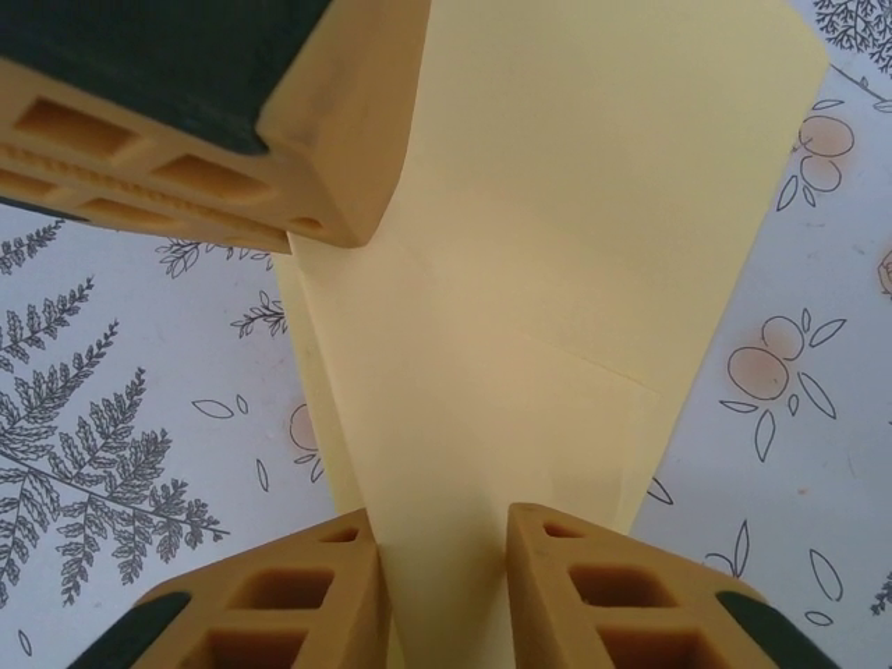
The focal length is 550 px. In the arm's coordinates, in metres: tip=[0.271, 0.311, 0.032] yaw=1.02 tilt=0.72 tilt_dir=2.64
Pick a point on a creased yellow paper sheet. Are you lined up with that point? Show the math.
Creased yellow paper sheet: at (506, 349)
Spot straight below the gripper: (450, 533)
Offset right in the picture ≈ 0.010 m
Offset up in the picture ≈ 0.035 m
Picture right, in the arm's axes = (cos(yaw), sin(yaw)) = (cos(1.02), sin(1.02)) = (0.523, 0.852)
Picture up, in the arm's axes = (-sin(yaw), cos(yaw)) = (-0.852, 0.523)
Move = offset right · picture right + offset up · picture up = 0.010 · (0.523, 0.852) + 0.035 · (-0.852, 0.523) = (-0.025, 0.027) m
Goal = tip + move = (0.271, 0.311) + (-0.025, 0.027) = (0.246, 0.338) m
Distance to move = √((-0.025)² + 0.027²) = 0.037 m
Lined up (within 0.02 m)? 0.037 ≥ 0.02, so no
